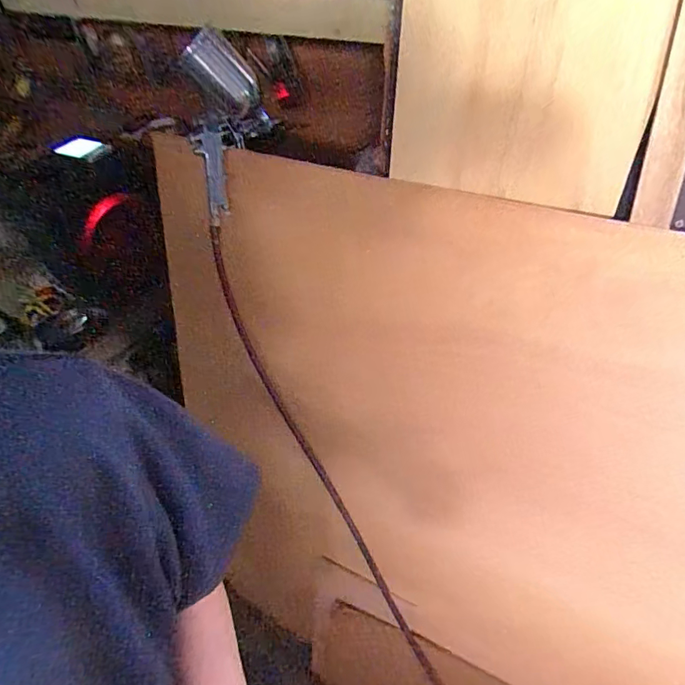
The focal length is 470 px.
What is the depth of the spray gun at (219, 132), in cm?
70.5
